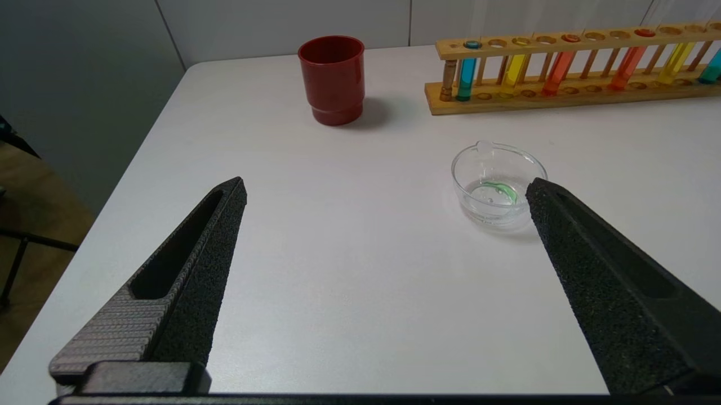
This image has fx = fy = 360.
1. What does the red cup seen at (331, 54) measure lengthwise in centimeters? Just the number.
11.5
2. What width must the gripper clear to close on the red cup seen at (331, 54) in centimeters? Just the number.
7.4
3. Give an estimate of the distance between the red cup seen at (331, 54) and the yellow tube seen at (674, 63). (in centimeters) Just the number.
44.6
